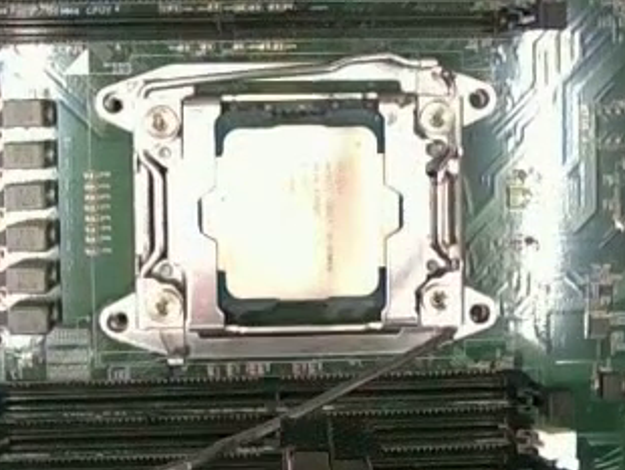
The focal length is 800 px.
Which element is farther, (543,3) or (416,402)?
(416,402)

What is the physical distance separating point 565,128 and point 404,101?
4.6 cm

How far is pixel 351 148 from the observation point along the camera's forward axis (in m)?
0.202

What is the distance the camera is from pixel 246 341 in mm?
213

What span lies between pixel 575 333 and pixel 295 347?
76mm

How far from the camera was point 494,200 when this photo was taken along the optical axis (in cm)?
21.5

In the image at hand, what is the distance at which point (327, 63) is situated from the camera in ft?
0.664

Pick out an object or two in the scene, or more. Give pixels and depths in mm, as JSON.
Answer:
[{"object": "thin metal lever", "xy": [259, 428], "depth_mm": 212}, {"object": "green circuit board", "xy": [603, 140], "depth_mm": 215}, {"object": "cpu", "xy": [297, 206], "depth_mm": 203}]

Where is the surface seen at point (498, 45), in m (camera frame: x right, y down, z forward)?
(0.049, -0.050, 0.209)

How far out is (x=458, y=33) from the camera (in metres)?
0.207

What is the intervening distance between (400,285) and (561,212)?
0.160 ft

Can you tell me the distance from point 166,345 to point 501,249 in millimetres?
92

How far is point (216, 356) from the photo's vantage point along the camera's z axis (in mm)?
213

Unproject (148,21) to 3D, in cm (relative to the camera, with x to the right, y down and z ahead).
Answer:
(-4.2, -5.5, 19.9)

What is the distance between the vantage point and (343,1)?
20.4 cm

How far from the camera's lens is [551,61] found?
21.1 cm
